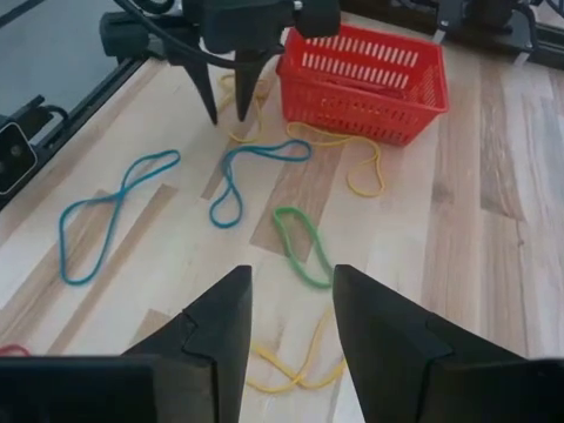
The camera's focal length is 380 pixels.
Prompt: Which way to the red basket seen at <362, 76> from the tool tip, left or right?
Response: Right

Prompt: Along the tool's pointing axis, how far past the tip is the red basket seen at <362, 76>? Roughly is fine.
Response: 36 cm

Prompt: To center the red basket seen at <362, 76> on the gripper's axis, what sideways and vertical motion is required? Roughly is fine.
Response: Right by 11 cm; up by 5 cm

